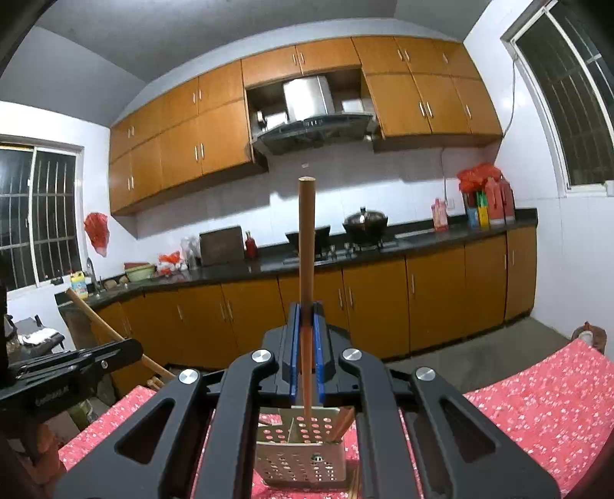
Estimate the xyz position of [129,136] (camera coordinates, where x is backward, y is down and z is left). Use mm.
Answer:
(-1631, -1095, 1723)

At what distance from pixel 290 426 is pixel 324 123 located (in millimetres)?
1555

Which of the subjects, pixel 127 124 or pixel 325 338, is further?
pixel 127 124

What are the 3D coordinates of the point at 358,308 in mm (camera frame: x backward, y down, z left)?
(-1356, 349, -310)

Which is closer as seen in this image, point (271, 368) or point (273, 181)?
point (271, 368)

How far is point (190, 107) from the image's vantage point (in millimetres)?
1527

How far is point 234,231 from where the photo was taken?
6.405 ft

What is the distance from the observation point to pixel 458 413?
0.045 metres

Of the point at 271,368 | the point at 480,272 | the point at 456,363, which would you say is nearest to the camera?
the point at 271,368

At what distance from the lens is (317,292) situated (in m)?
1.373

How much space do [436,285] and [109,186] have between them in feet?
9.731

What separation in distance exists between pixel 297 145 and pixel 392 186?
32.54 inches

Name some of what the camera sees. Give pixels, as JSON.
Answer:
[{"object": "holder", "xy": [303, 457]}]

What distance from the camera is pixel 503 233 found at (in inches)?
46.56

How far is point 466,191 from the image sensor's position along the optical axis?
5.284 ft

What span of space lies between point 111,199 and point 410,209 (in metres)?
2.811

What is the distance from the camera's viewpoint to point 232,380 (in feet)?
0.207

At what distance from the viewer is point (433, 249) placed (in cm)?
126.4
